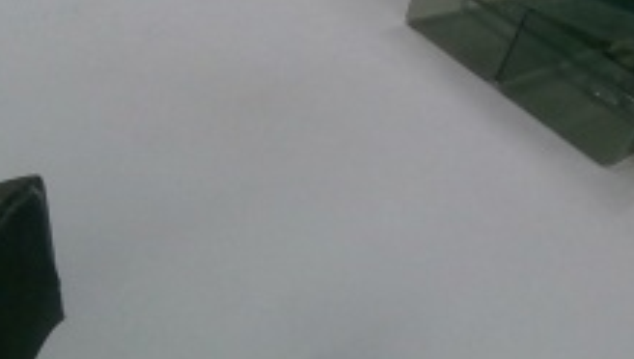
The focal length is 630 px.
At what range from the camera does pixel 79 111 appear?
221 millimetres

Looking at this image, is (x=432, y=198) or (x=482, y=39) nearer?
(x=432, y=198)

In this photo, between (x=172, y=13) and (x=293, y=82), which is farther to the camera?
(x=172, y=13)

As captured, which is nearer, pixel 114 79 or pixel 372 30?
pixel 114 79

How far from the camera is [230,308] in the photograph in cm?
17.4

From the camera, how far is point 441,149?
0.821 ft

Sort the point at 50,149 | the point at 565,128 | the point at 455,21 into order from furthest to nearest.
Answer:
the point at 455,21
the point at 565,128
the point at 50,149

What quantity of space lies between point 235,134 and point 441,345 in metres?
0.103

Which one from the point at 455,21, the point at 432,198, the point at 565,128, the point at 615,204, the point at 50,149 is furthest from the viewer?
the point at 455,21

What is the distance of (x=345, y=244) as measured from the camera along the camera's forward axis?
201 mm

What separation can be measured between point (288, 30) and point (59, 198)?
0.146 m

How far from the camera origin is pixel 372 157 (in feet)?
0.777

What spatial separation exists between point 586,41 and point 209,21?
0.162m

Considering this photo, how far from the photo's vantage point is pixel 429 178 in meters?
0.235

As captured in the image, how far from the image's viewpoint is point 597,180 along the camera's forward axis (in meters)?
0.256

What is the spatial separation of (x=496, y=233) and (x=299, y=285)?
77mm

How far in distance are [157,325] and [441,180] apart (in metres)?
0.118

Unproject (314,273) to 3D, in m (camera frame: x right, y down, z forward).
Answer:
(-0.001, 0.028, 0.190)

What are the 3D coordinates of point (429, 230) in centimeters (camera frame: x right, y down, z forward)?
(3.8, 1.7, 21.4)

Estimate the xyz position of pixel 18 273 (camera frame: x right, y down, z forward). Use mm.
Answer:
(-36, 11, 75)

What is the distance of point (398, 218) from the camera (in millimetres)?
215

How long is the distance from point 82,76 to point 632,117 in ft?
0.703

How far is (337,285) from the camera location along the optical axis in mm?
188
